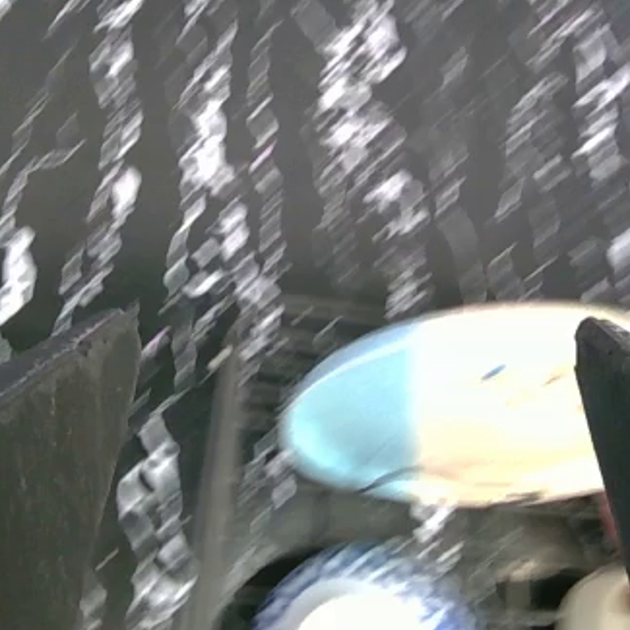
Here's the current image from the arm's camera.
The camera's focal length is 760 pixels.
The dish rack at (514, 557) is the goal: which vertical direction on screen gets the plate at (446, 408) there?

down

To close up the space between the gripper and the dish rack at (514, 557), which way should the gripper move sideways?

right

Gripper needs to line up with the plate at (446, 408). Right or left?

right

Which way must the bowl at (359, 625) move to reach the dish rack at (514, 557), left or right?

right

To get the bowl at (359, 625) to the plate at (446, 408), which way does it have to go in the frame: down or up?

up

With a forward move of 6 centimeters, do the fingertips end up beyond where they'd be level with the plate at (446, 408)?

No.

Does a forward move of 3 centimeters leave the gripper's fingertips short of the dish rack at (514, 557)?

Yes.

